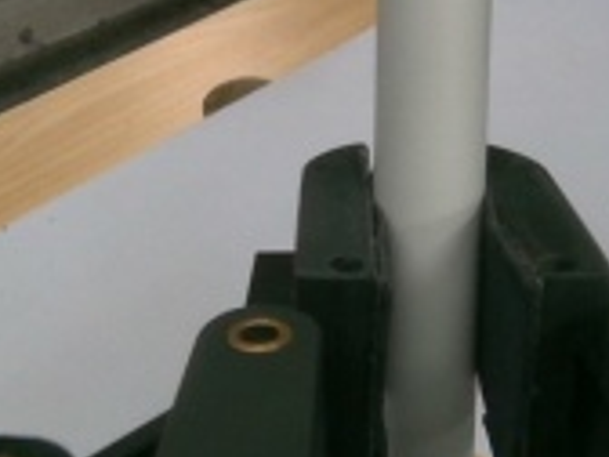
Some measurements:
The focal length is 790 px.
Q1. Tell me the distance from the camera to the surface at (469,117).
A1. 3.5 inches

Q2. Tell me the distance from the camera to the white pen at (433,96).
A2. 3.4 inches

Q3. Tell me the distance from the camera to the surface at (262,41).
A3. 18.8 inches

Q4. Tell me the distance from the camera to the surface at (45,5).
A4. 61.3 inches

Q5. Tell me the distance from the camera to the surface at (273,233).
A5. 13.7 inches

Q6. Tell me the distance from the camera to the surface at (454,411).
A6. 3.8 inches

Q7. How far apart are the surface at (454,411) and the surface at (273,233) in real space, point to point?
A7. 10.0 inches

